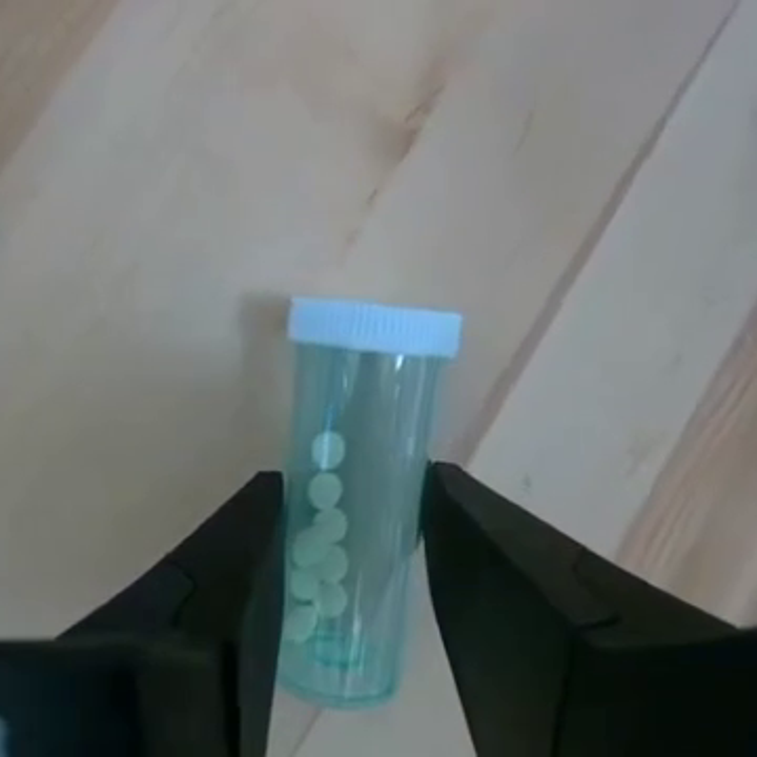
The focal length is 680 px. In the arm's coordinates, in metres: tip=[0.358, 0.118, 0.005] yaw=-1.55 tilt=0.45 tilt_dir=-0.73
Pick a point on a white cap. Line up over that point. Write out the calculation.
White cap: at (373, 326)
Where the gripper would land: (351, 494)
Error right in the picture ~ 0.001 m
Error up in the picture ~ 0.027 m
Picture right, in the arm's axes = (cos(yaw), sin(yaw)) = (cos(-1.55), sin(-1.55)) = (0.021, -1.000)
Picture up, in the arm's axes = (-sin(yaw), cos(yaw)) = (1.000, 0.021)
Move = error right * picture right + error up * picture up = 0.001 * (0.021, -1.000) + 0.027 * (1.000, 0.021) = (0.027, 0.000) m
Target = tip + move = (0.358, 0.118) + (0.027, 0.000) = (0.385, 0.118) m
Length of the move = sqrt(0.027**2 + 0.000**2) = 0.027 m
Lined up before the move (within 0.02 m)? 0.027 >= 0.02, so no
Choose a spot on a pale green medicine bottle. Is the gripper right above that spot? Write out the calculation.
Pale green medicine bottle: at (356, 455)
Where the gripper would land: (351, 494)
Error right in the picture ~ 0.001 m
Error up in the picture ~ 0.007 m
Picture right, in the arm's axes = (cos(yaw), sin(yaw)) = (cos(-1.55), sin(-1.55)) = (0.021, -1.000)
Picture up, in the arm's axes = (-sin(yaw), cos(yaw)) = (1.000, 0.021)
Move = error right * picture right + error up * picture up = 0.001 * (0.021, -1.000) + 0.007 * (1.000, 0.021) = (0.007, -0.001) m
Target = tip + move = (0.358, 0.118) + (0.007, -0.001) = (0.365, 0.117) m
Length of the move = sqrt(0.007**2 + (-0.001)**2) = 0.007 m
Lined up (within 0.02 m)? 0.007 < 0.02, so yes
